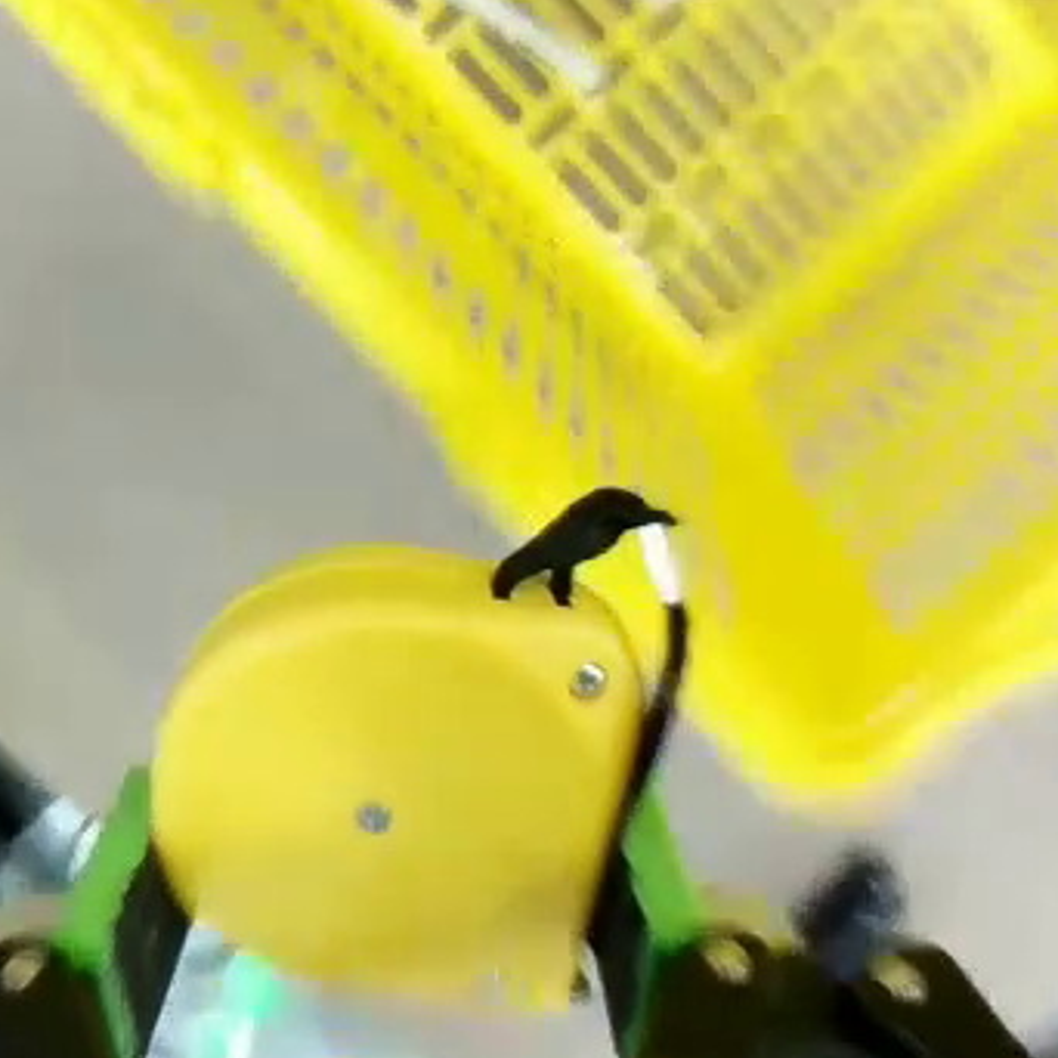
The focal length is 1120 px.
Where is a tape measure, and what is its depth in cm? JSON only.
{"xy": [378, 765], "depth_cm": 11.4}
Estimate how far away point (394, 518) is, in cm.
44.9
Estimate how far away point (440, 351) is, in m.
0.232
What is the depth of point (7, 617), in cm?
48.3
